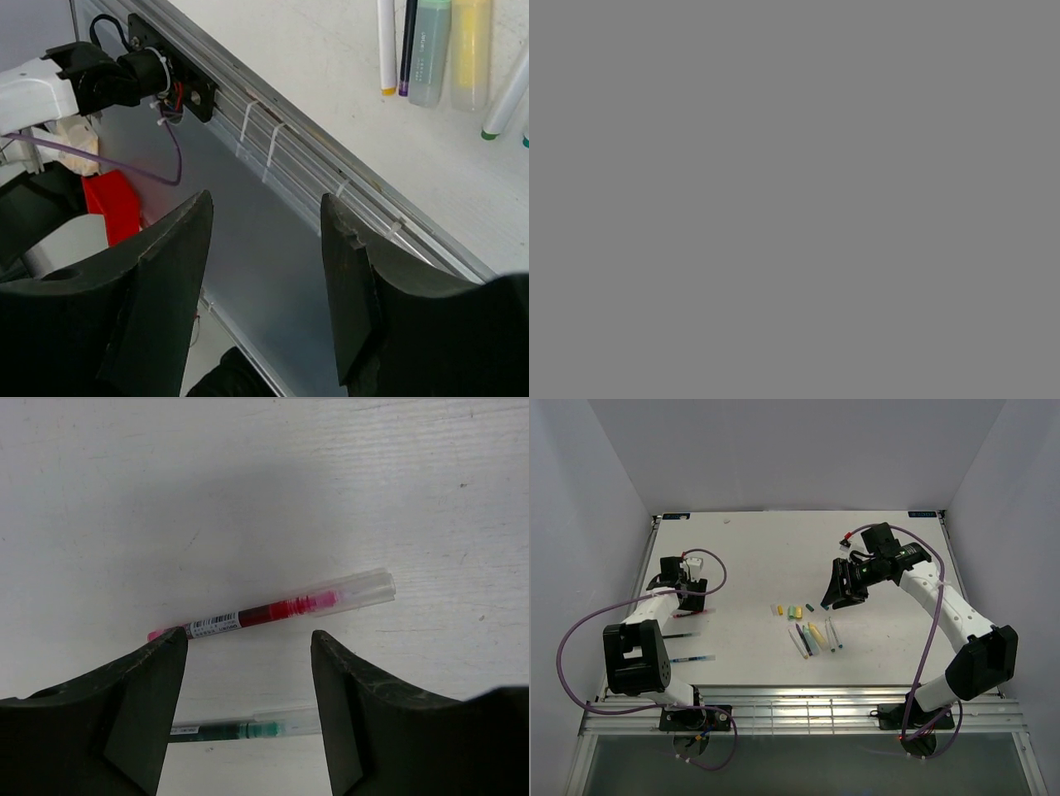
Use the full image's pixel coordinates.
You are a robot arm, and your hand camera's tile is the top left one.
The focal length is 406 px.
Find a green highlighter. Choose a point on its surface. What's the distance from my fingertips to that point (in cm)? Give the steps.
Where the fingertips would meet: pixel (265, 200), depth ≈ 14.9 cm
Green highlighter: pixel (429, 37), depth ≈ 28.1 cm
Forward = object depth - fingertip depth = 28.1 - 14.9 = 13.2 cm
Right of the fingertips ≈ 10.9 cm
Down from the fingertips ≈ -9.9 cm
Total distance = sqrt(forward^2 + right^2 + down^2) = sqrt(13.2^2 + 10.9^2 + (-9.9)^2) = 19.8 cm
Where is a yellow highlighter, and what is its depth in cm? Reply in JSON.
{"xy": [470, 30], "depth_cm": 26.0}
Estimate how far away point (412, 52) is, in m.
0.296
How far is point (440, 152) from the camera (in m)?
0.327
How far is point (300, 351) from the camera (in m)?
0.651
